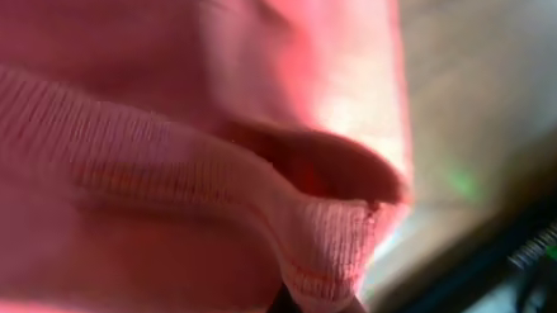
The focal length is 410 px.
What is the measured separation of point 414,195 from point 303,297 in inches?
4.84

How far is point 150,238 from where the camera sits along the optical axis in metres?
0.128

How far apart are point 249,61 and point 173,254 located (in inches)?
2.52

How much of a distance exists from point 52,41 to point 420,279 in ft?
0.639

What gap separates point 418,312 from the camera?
0.214 m

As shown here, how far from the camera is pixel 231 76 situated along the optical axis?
13.0 centimetres

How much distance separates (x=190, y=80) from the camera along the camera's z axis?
0.416 feet

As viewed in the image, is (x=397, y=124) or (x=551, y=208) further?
(x=551, y=208)

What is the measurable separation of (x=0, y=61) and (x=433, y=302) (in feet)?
0.690

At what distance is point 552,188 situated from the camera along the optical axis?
219mm

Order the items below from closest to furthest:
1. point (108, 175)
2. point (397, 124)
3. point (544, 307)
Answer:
1. point (108, 175)
2. point (397, 124)
3. point (544, 307)

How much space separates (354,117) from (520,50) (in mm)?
86

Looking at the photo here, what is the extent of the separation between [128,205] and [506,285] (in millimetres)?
184

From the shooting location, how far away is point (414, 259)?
206mm

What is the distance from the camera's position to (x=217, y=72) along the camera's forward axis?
0.128 meters

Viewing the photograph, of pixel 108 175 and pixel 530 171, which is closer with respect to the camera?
pixel 108 175

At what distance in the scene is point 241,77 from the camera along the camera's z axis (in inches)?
5.15

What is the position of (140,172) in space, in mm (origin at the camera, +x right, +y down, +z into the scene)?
(-39, 5, 123)

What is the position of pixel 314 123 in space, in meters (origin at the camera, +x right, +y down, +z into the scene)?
(0.013, -0.012, 0.144)

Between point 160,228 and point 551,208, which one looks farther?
point 551,208

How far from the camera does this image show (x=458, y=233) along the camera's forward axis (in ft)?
0.686

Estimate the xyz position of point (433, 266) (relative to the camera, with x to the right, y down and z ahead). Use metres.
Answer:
(0.083, 0.059, 0.214)

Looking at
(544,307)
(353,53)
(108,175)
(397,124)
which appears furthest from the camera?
(544,307)
